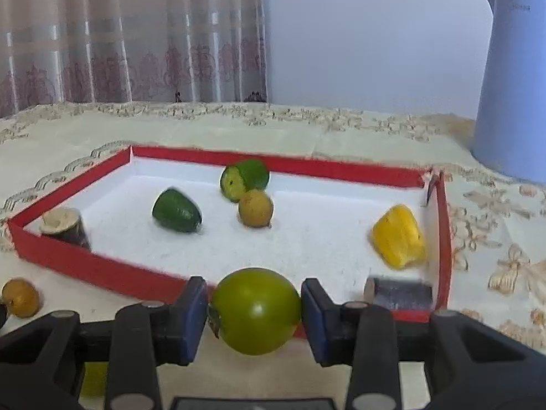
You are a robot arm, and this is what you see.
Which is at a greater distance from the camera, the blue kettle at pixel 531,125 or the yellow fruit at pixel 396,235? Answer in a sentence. Of the blue kettle at pixel 531,125 and the yellow fruit at pixel 396,235, the more remote from the camera is the blue kettle.
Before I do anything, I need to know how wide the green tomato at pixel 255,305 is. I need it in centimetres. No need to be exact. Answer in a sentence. Measured across, the green tomato at pixel 255,305 comes to 3 centimetres.
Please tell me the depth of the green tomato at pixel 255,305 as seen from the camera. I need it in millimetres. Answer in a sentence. The green tomato at pixel 255,305 lies at roughly 124 millimetres from the camera.
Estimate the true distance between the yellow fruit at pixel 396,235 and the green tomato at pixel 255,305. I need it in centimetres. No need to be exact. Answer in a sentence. The estimated distance from the green tomato at pixel 255,305 to the yellow fruit at pixel 396,235 is 18 centimetres.
